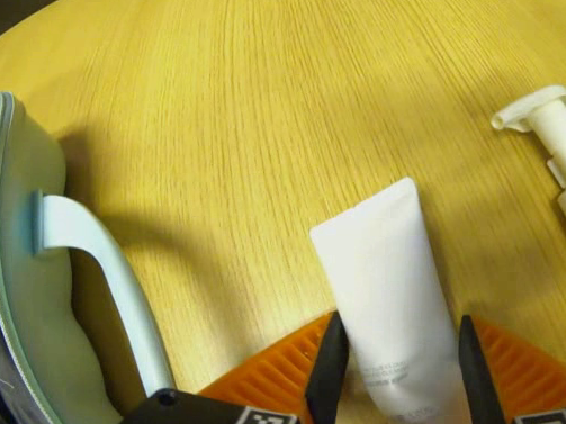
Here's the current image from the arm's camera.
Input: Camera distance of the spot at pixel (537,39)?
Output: Depth: 17.9 cm.
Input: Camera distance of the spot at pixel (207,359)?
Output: Depth: 15.6 cm.
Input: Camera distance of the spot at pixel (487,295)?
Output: Depth: 13.6 cm.
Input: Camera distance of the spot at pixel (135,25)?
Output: Depth: 27.1 cm.
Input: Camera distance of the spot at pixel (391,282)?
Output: Depth: 13.2 cm.
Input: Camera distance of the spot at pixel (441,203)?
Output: Depth: 15.6 cm.
